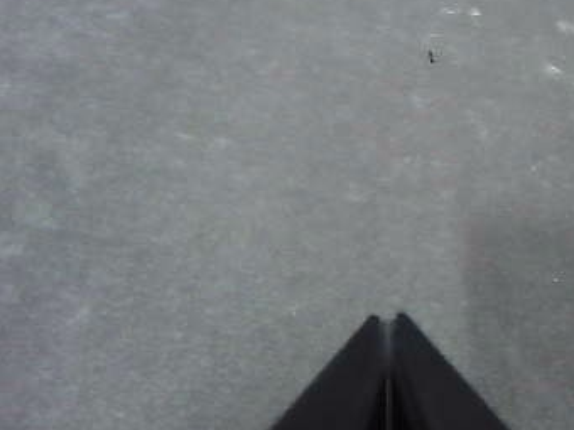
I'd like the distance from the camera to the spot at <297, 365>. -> It's roughly 27.3 centimetres from the lens.
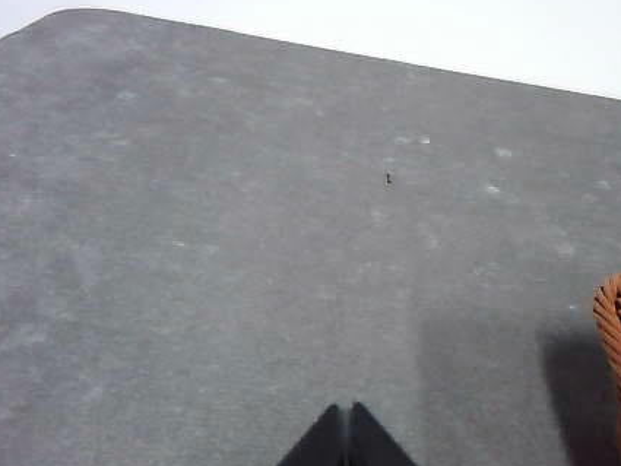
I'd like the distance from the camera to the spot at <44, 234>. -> It's roughly 37.2 centimetres from the lens.
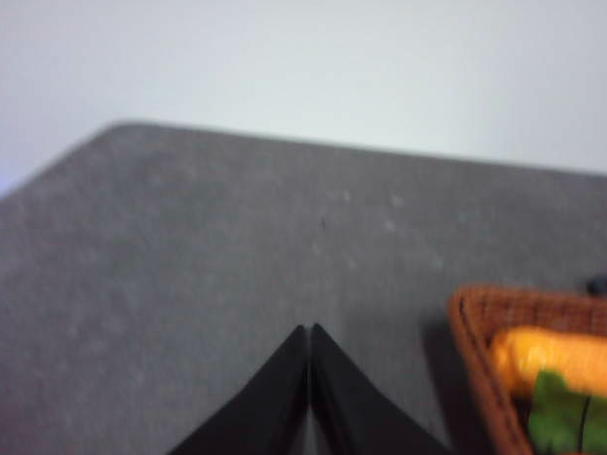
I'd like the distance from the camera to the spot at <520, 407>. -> It's roughly 26.6 centimetres from the lens.
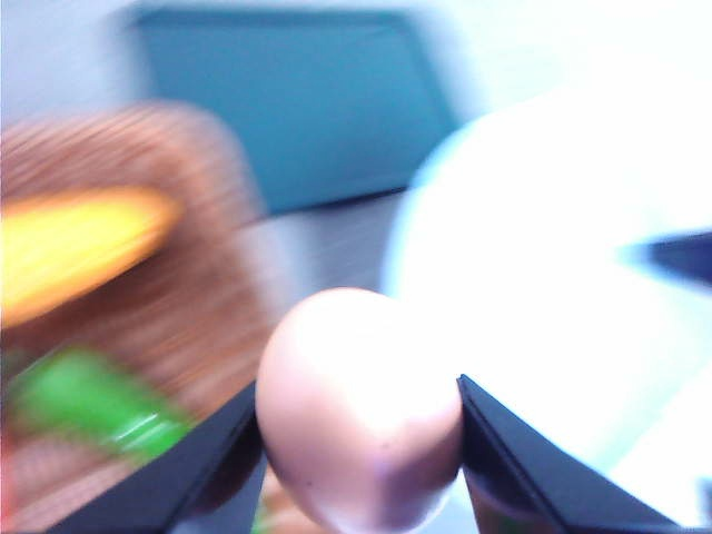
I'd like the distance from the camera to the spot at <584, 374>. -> It's roughly 26.9 centimetres from the lens.
